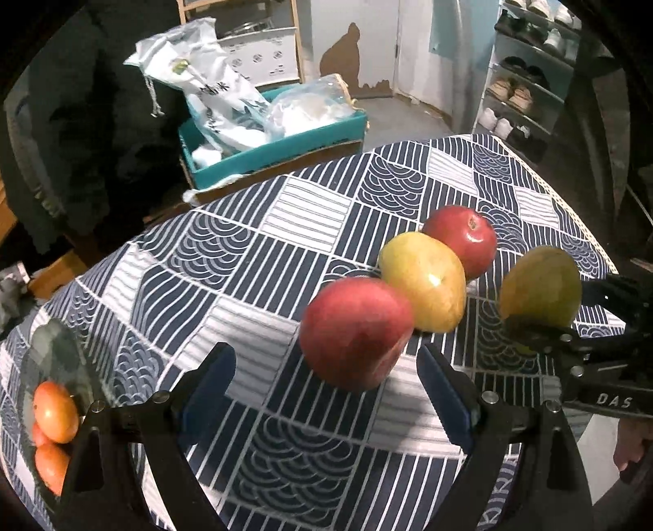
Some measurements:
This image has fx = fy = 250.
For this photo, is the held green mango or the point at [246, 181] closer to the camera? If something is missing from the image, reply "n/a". The closer one is the held green mango.
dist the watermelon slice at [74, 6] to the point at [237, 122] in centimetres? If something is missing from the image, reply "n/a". n/a
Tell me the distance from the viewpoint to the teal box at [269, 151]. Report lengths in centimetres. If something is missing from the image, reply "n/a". 37.4 centimetres, roughly.
